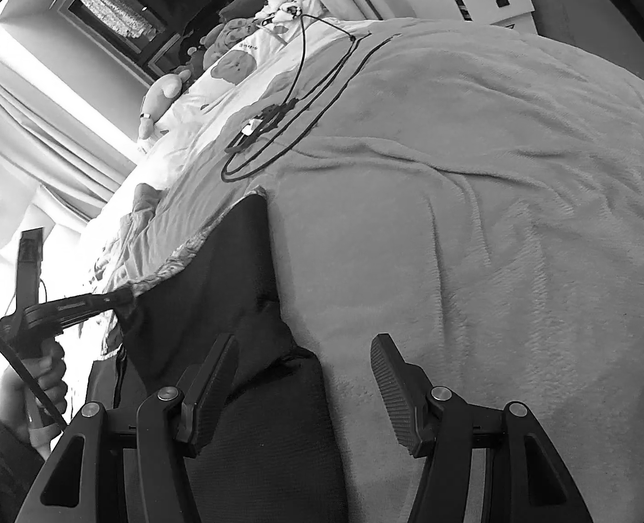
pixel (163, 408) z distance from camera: 6.4 cm
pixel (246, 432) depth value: 15.9 cm
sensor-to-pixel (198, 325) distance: 25.6 cm
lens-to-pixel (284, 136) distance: 35.4 cm
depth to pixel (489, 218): 14.7 cm
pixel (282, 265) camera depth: 23.9 cm
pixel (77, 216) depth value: 137.0 cm
